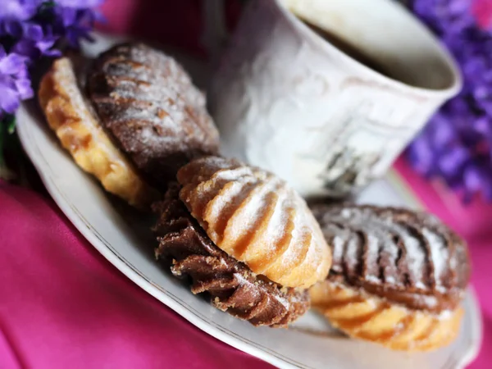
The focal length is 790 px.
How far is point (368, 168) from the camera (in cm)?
28.5
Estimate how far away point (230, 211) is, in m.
0.215
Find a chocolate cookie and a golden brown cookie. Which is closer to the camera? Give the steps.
Chocolate cookie: at (392, 276), depth ≈ 24.9 cm
Golden brown cookie: at (241, 240), depth ≈ 21.4 cm
Compare the depths: 21.4 < 24.9
Closer to the camera: golden brown cookie
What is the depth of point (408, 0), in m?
0.360
